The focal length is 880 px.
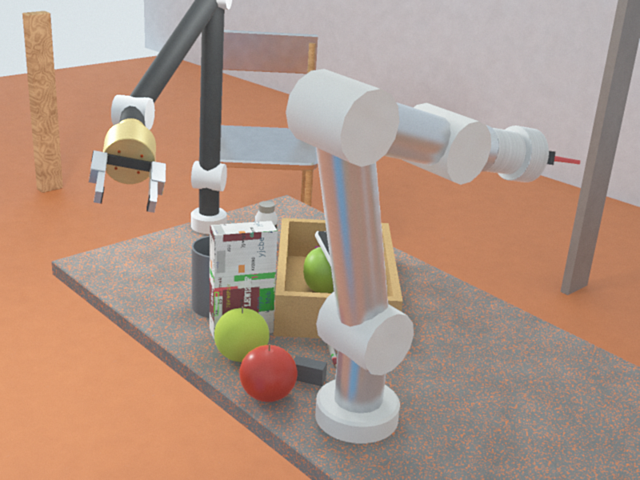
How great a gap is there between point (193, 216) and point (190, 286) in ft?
0.761

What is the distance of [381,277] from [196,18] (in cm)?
69.5

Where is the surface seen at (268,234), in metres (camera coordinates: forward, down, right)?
(1.337, -0.008, -0.078)

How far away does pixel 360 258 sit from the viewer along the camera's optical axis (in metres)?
1.058

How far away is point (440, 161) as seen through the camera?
115.6 centimetres

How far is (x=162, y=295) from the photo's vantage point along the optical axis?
1505 millimetres

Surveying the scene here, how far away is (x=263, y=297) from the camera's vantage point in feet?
4.531

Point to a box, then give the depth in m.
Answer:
[242, 270], 1.349 m

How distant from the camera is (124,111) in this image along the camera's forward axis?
1446mm

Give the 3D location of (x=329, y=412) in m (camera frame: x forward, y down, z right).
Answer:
(1.174, 0.230, 0.012)

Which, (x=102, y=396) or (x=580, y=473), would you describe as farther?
(x=102, y=396)

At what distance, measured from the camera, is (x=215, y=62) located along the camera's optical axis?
5.317ft

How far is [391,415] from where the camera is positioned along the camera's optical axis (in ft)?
3.865

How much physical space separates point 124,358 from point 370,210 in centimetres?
199.3

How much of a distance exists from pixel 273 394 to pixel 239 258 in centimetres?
23.1

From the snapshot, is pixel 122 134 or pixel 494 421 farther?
pixel 122 134

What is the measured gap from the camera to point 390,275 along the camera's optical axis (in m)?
1.458

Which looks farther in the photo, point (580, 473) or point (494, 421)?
point (494, 421)

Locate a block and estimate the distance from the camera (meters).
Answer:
[310,370], 1.283 meters
